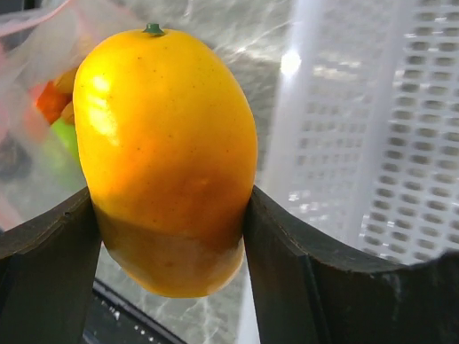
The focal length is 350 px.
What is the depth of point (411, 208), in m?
0.24
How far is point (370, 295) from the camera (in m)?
0.05
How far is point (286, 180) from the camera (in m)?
0.19
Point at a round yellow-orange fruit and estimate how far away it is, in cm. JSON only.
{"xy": [165, 125], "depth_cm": 9.6}
